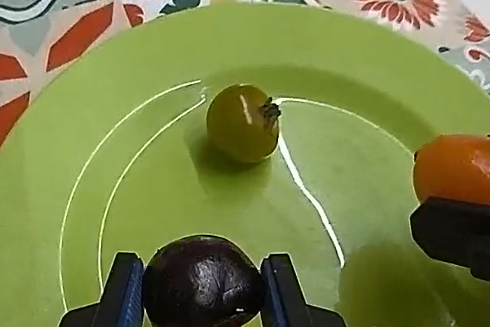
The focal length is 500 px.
- Which of the image's two halves, left or right, should you print if you want the part of the lime green plate seen at (126, 109) out of the print?
(A) left
(B) right
- B
- Which side of the lime green plate seen at (126, 109) do I nudge, left or right, so it ends up closer to the middle of the image?
(A) left
(B) right
- A
- Which would a lidar pulse from the camera bounce back from later: the dark purple fruit seen at (201, 293) or the green tomato seen at (245, 123)?
(A) the green tomato
(B) the dark purple fruit
- A
- If a depth cutoff kept only the closer of the green tomato seen at (245, 123) and the dark purple fruit seen at (201, 293), would the green tomato seen at (245, 123) be kept?
(A) yes
(B) no
- B
